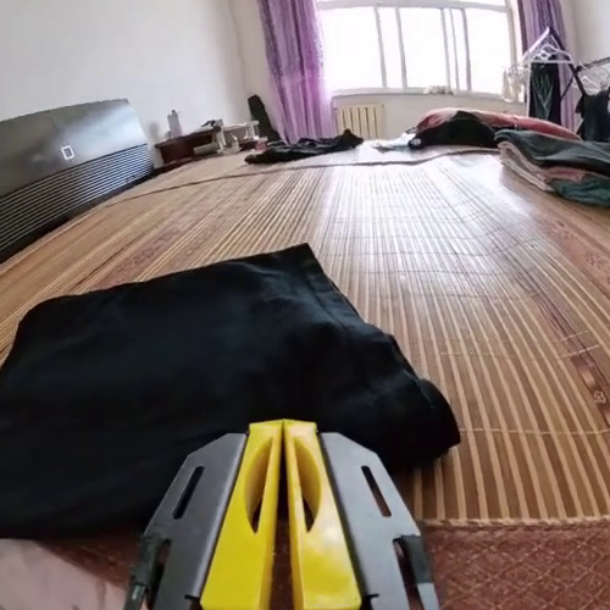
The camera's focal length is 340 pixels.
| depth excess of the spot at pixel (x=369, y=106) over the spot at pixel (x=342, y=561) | 447cm |
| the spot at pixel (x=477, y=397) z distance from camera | 25cm |
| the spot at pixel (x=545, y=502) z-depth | 16cm |
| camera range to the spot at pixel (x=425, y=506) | 18cm |
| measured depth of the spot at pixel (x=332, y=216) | 71cm |
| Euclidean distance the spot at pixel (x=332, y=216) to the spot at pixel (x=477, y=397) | 53cm |
